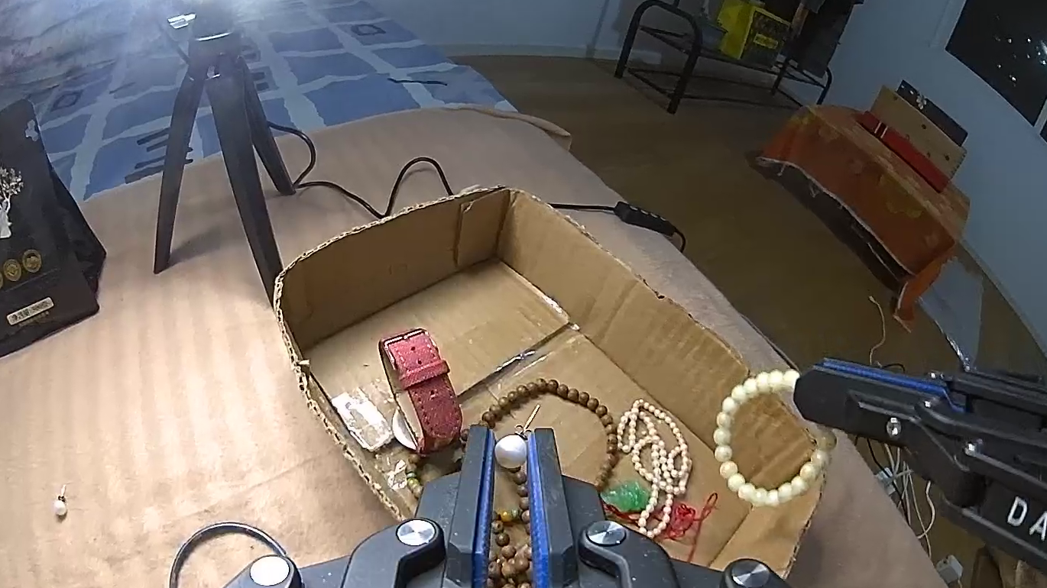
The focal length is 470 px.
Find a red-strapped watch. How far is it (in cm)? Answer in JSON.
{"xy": [413, 365], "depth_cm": 19.0}
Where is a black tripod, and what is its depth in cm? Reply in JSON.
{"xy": [218, 69], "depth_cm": 19.7}
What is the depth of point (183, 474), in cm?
19.4
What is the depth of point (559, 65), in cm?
168.9
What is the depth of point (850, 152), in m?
1.087
